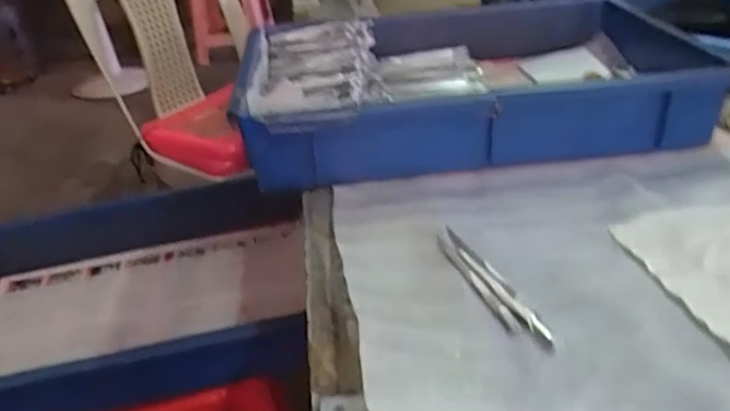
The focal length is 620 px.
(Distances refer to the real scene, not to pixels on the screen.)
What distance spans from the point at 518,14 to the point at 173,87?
0.91 meters

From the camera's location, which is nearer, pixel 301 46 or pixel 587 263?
pixel 587 263

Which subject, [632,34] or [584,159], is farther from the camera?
[632,34]

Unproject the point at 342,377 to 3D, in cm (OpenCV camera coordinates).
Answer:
(-1.2, 9.6, 34.6)

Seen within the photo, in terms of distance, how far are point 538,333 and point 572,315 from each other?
0.03 metres

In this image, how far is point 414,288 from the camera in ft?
1.33

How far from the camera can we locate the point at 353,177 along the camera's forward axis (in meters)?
0.54

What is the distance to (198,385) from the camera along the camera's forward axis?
57.0cm

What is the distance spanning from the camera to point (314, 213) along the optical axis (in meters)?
0.50

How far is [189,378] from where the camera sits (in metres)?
0.56

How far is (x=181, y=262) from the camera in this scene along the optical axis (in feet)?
2.48

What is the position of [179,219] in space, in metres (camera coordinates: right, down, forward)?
(-0.236, 0.017, 0.790)

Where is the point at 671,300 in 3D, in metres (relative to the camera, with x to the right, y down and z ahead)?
(0.186, 0.057, 0.376)

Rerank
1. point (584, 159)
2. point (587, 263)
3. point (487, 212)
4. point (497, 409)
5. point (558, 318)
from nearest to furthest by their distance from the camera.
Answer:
point (497, 409) < point (558, 318) < point (587, 263) < point (487, 212) < point (584, 159)

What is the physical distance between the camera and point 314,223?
479mm

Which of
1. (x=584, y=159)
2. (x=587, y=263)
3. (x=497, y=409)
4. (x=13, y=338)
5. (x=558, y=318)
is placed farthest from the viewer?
(x=13, y=338)

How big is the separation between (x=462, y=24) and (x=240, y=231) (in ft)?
1.22

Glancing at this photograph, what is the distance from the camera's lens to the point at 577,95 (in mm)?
483

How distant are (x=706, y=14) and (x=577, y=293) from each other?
53.5 cm

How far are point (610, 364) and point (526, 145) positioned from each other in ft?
0.78

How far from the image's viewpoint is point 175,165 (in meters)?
1.21

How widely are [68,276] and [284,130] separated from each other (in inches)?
16.78

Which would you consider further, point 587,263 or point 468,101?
point 468,101
